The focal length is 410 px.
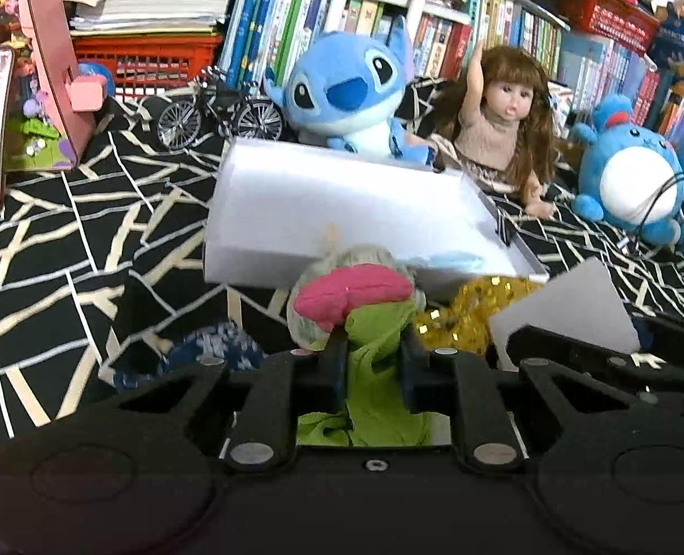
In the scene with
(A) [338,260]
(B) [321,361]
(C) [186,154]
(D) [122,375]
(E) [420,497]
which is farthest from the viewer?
(C) [186,154]

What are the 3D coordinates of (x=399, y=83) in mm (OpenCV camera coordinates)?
(67, -234, 459)

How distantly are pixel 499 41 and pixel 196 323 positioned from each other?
26.04 inches

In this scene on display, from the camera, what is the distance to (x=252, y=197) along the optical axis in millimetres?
415

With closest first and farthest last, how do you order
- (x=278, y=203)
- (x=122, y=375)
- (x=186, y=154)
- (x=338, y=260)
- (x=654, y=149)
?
(x=122, y=375)
(x=338, y=260)
(x=278, y=203)
(x=186, y=154)
(x=654, y=149)

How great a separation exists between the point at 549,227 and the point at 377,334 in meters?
0.501

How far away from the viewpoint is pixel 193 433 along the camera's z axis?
71mm

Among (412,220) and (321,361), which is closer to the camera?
(321,361)

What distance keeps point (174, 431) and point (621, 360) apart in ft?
0.476

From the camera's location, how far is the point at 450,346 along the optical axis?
0.250 meters

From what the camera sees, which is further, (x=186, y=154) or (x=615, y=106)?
(x=615, y=106)

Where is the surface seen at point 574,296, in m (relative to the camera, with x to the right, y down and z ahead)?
(0.101, 0.010, 0.162)

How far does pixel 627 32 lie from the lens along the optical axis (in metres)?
0.583

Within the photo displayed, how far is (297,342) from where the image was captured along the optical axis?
27.5cm

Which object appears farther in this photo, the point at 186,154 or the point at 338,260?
the point at 186,154

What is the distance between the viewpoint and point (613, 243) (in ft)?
1.782

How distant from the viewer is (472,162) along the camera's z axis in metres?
0.576

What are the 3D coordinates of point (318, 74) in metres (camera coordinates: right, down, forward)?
(-0.029, -0.229, 0.429)

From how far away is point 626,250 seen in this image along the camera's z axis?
0.534 meters

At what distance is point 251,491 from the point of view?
55 mm

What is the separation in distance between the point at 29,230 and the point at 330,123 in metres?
0.351

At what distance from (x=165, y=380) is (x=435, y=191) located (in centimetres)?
48.1

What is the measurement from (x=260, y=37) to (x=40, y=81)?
29.5 cm
